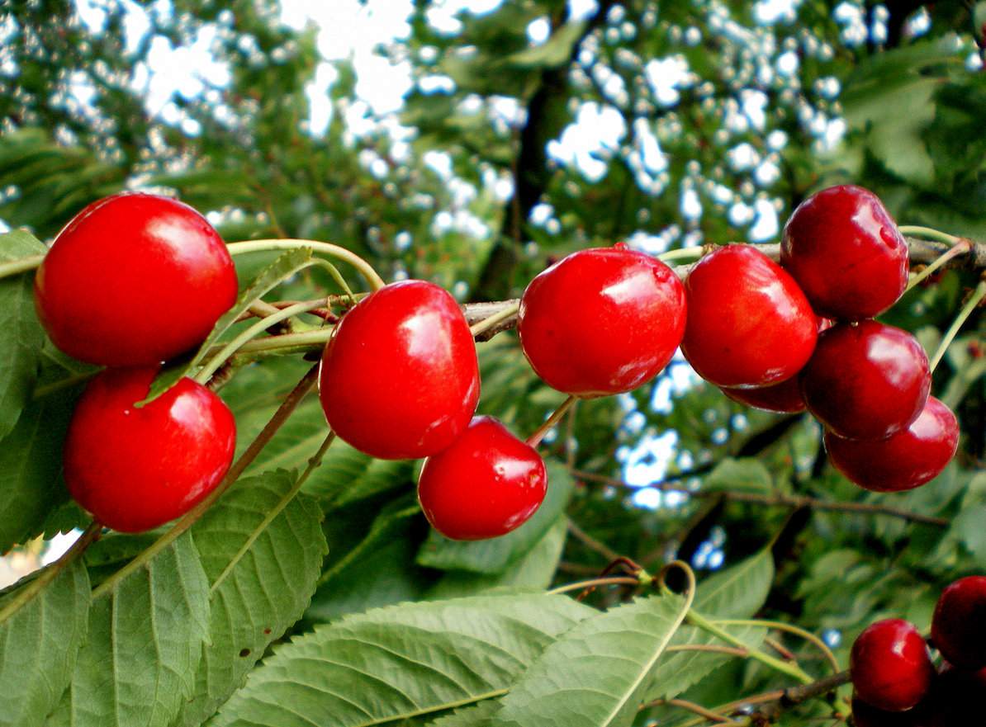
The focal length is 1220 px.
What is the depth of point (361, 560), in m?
0.238
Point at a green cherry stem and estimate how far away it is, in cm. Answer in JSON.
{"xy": [316, 248], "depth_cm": 15.0}
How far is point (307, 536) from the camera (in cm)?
16.8
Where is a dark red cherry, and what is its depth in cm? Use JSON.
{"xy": [133, 282], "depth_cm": 13.2}
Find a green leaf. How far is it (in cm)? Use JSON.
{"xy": [402, 662], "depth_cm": 19.3}
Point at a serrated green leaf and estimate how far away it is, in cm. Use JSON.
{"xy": [229, 318], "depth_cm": 13.1}
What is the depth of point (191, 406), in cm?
13.9
